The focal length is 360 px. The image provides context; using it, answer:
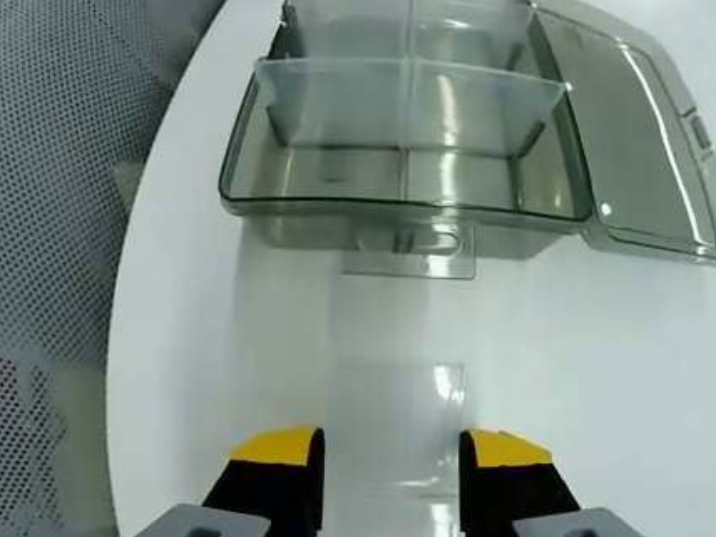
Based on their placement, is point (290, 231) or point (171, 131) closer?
point (290, 231)

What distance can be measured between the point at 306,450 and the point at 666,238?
158 millimetres

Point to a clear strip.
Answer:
(398, 427)

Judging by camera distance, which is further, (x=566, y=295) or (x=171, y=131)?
(x=171, y=131)

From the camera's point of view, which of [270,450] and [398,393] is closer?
[270,450]

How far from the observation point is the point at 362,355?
5.08 inches

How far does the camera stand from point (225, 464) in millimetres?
120

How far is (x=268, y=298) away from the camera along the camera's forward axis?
0.450 ft

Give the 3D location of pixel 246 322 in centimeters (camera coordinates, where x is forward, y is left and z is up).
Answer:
(13.5, 4.5, -2.1)

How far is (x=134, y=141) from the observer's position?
175 mm

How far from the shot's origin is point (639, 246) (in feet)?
0.321

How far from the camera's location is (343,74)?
0.111m

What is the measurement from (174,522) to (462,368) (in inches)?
4.26

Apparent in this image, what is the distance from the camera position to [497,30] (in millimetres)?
164

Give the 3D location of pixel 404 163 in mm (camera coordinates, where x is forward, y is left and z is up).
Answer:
(148, -19, 46)

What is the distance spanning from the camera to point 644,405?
0.112 meters

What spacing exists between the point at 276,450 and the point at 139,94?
0.221m
